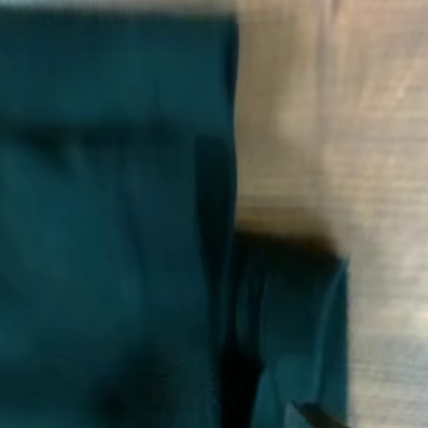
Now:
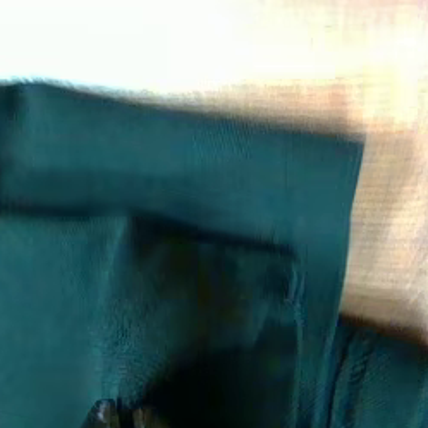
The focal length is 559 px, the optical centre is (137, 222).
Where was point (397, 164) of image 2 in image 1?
[280, 46]
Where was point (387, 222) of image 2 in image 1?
[276, 118]
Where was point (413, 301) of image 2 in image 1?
[312, 207]
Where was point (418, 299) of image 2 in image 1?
[318, 205]
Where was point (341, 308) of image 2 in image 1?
[234, 224]
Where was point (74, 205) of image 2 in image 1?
out of view
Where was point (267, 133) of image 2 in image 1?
[128, 24]
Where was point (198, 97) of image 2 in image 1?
out of view
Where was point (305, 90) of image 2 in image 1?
out of view
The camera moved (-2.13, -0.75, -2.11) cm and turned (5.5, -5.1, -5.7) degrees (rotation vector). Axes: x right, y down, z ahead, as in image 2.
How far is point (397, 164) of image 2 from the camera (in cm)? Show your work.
In image 1: (280, 46)
Lens distortion: small
Without the rotation = (280, 46) rotated by (-5.5, 5.1, 5.7) degrees = (345, 117)
Parallax in x = 345 − 397 = -52 px
Pixels from centre = 345 − 137 = 208 px
Depth = (focal length × move right − pixels from centre × move ahead) / parallax = (559 × (-2.13) − 208 × (-2.11)) / (-52) = (-1190.67 − (-438.88)) / (-52) = -751.79 / (-52) = 14.5 cm
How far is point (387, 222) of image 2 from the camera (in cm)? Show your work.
In image 1: (276, 118)
Lens distortion: small
Without the rotation = (276, 118) rotated by (-5.5, 5.1, 5.7) degrees = (335, 188)
Parallax in x = 335 − 387 = -52 px
Pixels from centre = 335 − 137 = 198 px
Depth = (focal length × move right − pixels from centre × move ahead) / parallax = (559 × (-2.13) − 198 × (-2.11)) / (-52) = (-1190.67 − (-417.78)) / (-52) = -772.89 / (-52) = 14.9 cm
